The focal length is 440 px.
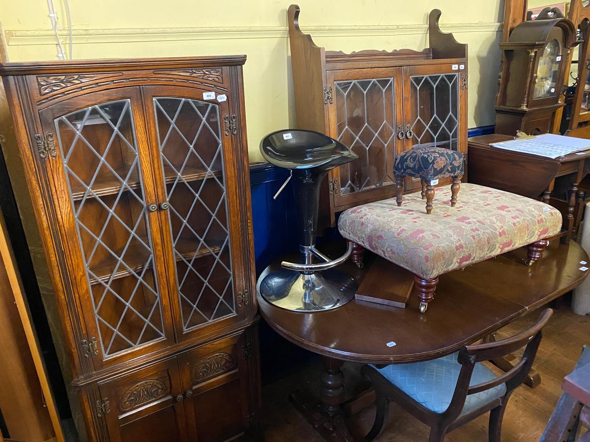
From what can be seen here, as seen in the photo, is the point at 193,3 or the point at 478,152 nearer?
the point at 193,3

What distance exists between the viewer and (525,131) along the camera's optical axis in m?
2.48

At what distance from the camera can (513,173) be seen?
6.88ft

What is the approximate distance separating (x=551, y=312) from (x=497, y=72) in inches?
70.1

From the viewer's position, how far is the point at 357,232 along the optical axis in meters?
1.72

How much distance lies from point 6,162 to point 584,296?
2953 mm

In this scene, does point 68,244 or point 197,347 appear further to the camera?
point 197,347

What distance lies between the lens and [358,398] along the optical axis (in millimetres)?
1960

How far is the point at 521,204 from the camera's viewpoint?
5.76 ft

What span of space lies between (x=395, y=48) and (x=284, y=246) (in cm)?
111

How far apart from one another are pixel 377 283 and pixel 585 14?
220cm

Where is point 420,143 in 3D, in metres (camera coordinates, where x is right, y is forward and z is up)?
(0.58, 2.04, 0.36)

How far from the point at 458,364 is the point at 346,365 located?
83 cm

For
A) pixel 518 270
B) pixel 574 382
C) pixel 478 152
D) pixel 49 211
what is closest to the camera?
pixel 574 382

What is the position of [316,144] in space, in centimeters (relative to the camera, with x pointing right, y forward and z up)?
(8, 161, 28)

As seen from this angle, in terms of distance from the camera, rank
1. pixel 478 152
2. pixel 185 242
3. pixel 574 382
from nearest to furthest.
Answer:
pixel 574 382, pixel 185 242, pixel 478 152

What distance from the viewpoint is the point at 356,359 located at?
1.32 m

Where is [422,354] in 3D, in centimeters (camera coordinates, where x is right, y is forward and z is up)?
(38, 132, -40)

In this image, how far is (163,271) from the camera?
143 centimetres

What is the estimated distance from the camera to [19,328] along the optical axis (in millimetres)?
1507

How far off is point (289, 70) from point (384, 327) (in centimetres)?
115

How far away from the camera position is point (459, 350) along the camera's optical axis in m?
1.32
